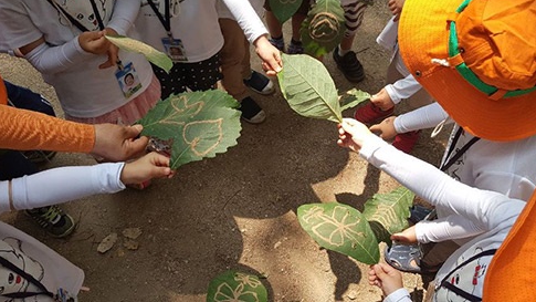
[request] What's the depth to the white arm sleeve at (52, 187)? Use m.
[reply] 1.013 metres
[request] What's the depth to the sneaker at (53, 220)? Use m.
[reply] 1.442 metres
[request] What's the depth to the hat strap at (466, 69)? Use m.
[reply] 0.903 metres
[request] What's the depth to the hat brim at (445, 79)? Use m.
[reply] 0.960 metres
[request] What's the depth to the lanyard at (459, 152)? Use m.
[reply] 1.086 metres
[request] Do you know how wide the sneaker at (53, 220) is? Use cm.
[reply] 6.2 centimetres
